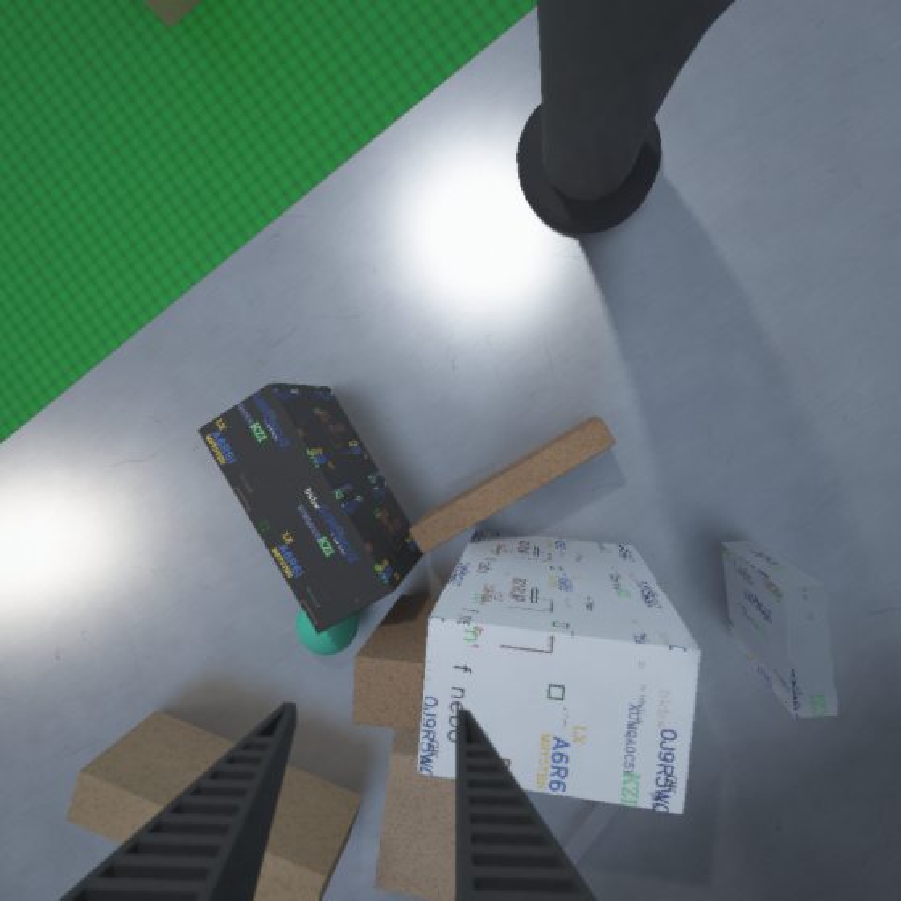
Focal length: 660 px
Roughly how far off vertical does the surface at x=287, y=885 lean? 90°
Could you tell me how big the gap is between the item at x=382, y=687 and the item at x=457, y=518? 2 in
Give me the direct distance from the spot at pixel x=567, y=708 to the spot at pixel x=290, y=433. 8 in
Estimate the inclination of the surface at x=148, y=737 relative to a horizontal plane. 90°
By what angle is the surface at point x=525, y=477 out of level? 1°
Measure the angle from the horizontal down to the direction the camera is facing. 81°
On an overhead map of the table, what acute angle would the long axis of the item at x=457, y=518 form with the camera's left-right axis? 31°
